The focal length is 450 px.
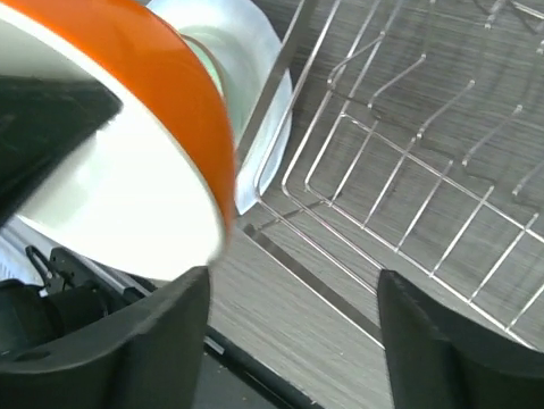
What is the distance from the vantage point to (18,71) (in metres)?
0.166

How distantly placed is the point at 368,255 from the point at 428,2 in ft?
0.621

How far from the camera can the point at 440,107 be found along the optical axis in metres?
0.311

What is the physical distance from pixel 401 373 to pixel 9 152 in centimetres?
15.1

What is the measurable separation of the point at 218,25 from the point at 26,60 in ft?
0.769

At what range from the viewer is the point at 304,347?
0.392 m

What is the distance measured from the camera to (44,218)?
0.609 feet

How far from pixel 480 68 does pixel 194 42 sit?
0.677ft

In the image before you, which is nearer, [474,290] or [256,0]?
[474,290]

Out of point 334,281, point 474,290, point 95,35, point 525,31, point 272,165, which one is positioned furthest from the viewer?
point 334,281

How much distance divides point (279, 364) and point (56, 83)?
321mm

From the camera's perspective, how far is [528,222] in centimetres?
28.6

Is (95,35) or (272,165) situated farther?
(272,165)

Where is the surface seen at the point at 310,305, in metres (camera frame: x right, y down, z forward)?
(0.034, 0.088, 0.385)

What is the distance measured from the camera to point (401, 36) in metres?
0.322

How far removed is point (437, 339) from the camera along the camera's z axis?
0.080 metres

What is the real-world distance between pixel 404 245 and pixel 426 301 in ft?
0.783

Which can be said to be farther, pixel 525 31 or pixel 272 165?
pixel 272 165

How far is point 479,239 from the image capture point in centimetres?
30.4

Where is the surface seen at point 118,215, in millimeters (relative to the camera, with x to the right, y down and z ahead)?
(-61, 5, 183)

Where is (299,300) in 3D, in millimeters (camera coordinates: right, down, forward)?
(25, 85, 391)

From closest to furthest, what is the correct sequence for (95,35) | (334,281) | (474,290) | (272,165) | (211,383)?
(95,35)
(474,290)
(272,165)
(334,281)
(211,383)

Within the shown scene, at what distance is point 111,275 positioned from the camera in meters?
0.524
